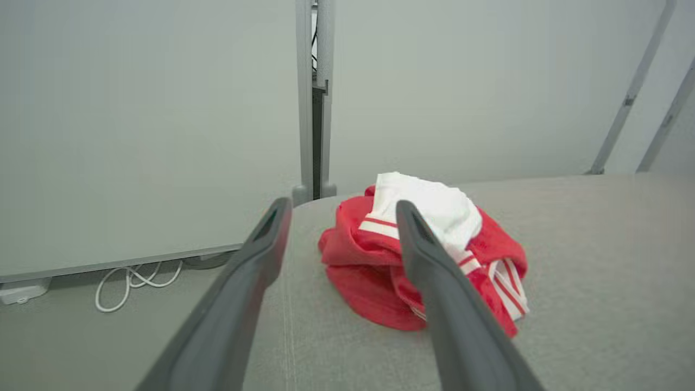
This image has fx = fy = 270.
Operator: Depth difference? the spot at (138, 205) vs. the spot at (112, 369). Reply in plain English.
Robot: Looks like 10.2 centimeters.
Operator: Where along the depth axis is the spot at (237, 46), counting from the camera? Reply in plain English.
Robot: Roughly 51.7 centimeters.
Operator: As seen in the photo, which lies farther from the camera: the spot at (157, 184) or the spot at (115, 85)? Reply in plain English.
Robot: That's the spot at (157, 184).
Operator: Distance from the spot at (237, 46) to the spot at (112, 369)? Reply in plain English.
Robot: Approximately 69.4 centimeters.
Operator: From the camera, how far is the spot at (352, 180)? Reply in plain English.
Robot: Maybe 74.0 centimeters.
